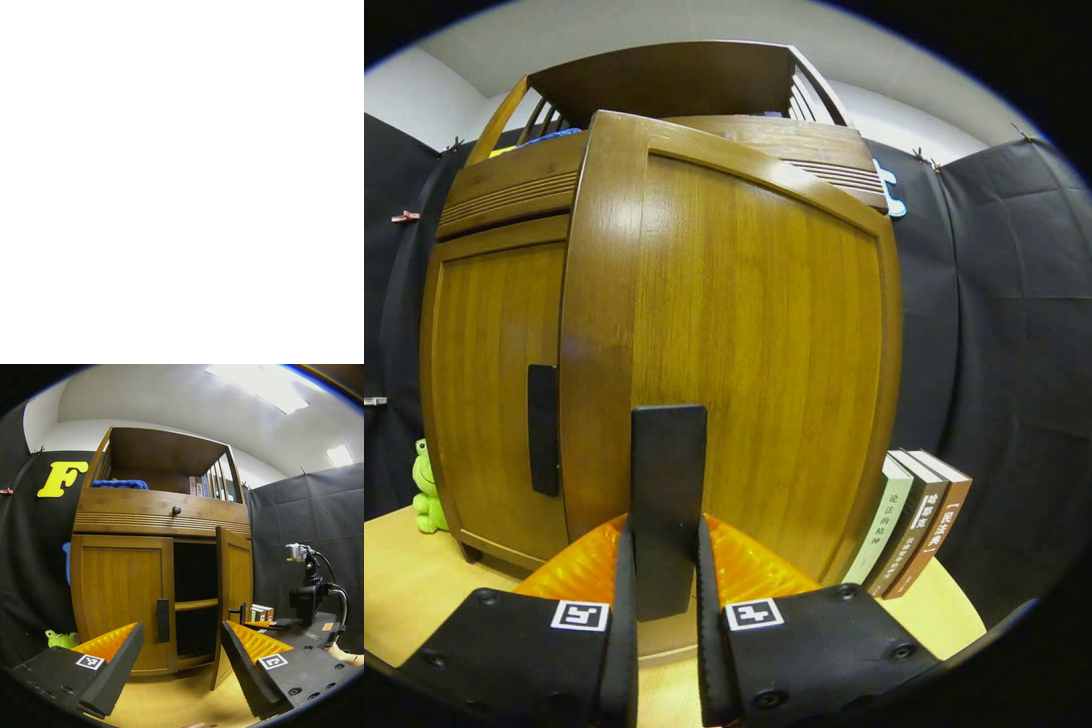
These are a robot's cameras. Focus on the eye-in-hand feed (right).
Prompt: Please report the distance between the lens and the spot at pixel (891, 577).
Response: ~367 mm.

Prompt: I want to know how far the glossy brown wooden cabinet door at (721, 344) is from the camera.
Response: ~170 mm.

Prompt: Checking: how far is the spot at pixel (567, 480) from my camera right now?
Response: ~121 mm.

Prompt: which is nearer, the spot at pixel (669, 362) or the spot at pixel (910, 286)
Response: The spot at pixel (669, 362).

